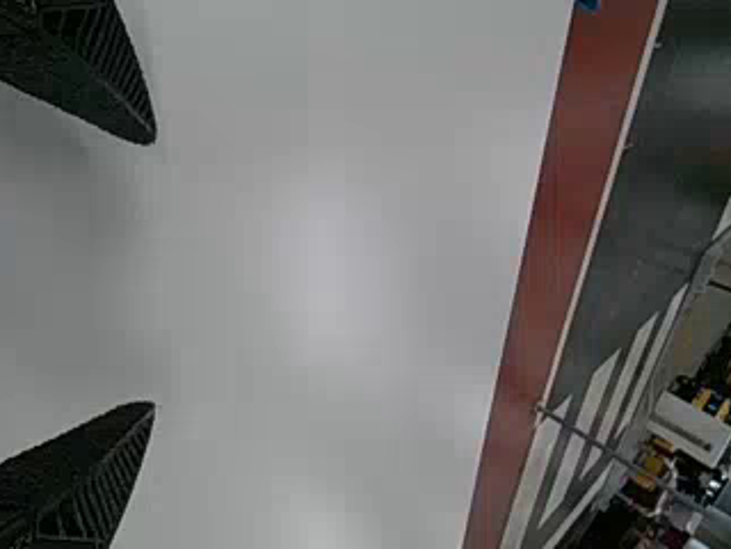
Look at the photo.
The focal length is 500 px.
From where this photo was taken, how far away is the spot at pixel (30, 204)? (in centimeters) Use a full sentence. The spot at pixel (30, 204) has a depth from the camera of 17.4 centimeters.
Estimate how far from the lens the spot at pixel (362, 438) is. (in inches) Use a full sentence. In camera coordinates, the spot at pixel (362, 438) has a depth of 15.8 inches.
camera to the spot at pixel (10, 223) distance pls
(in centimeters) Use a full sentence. The estimated depth of the spot at pixel (10, 223) from the camera is 17.1 centimeters.
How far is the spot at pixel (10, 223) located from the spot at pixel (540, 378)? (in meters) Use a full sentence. The real-world distance between the spot at pixel (10, 223) and the spot at pixel (540, 378) is approximately 3.487 meters.
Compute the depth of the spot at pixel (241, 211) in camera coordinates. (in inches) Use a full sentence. Measured from the camera, the spot at pixel (241, 211) is 9.3 inches away.
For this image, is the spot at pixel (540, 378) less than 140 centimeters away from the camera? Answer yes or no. No
